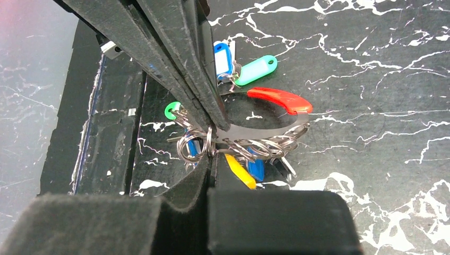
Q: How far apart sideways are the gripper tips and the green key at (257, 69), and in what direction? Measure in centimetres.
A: right by 4.2 cm
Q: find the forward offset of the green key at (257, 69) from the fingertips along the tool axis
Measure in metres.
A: ~0.117 m
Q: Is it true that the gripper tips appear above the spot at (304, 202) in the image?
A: yes
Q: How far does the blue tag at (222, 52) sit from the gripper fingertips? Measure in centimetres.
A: ~14.9 cm
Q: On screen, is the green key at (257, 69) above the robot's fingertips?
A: yes
